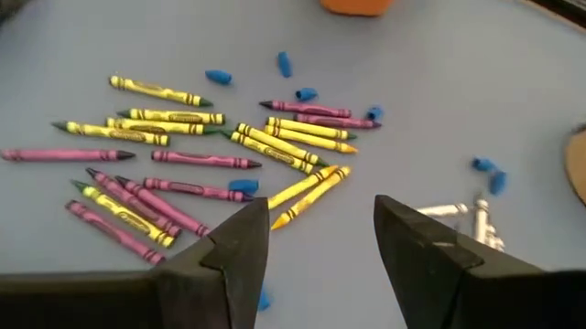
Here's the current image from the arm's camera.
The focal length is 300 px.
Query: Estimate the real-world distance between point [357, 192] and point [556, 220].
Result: roughly 8.9 in
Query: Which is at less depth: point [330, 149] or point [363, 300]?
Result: It's point [363, 300].
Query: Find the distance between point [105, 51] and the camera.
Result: Maybe 10.8 in.
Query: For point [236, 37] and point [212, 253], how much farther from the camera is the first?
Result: Point [236, 37] is farther by 9.7 in.
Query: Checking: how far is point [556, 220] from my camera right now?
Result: 12.3 in, roughly.
